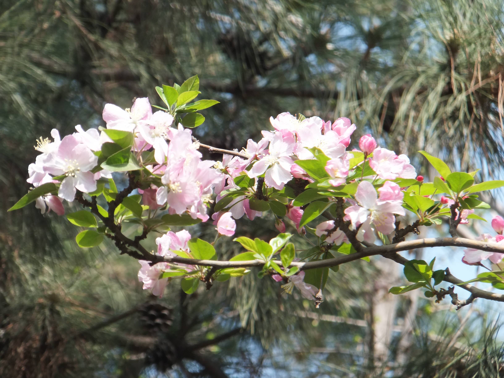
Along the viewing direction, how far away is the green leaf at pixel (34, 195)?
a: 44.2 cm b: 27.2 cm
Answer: a: 44.2 cm
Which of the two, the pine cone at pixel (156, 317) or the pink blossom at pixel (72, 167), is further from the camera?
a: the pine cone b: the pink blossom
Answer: a: the pine cone
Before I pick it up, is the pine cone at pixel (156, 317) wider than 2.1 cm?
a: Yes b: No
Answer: a: Yes
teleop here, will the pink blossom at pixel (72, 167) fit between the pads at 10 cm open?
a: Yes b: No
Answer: a: Yes
